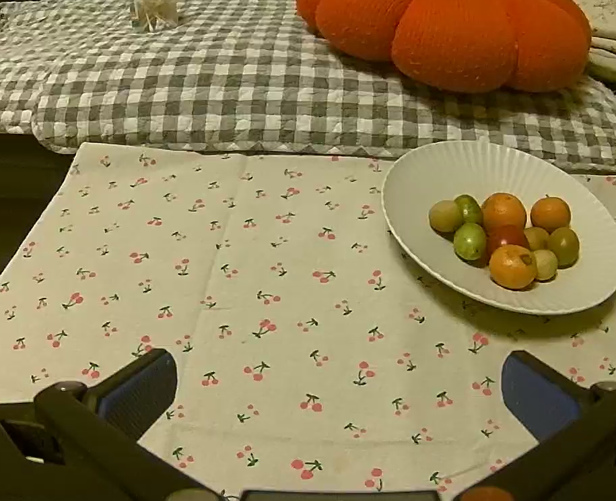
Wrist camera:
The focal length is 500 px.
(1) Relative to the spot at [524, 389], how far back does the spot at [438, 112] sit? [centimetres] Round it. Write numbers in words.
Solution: thirty-eight centimetres
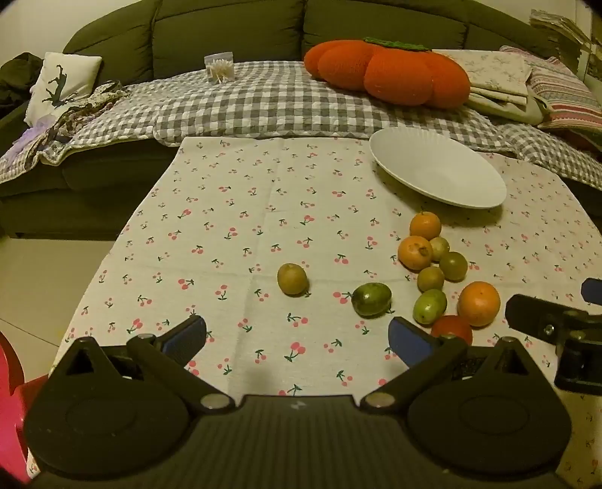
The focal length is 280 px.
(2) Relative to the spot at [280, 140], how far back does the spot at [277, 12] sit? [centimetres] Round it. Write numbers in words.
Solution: twenty-four centimetres
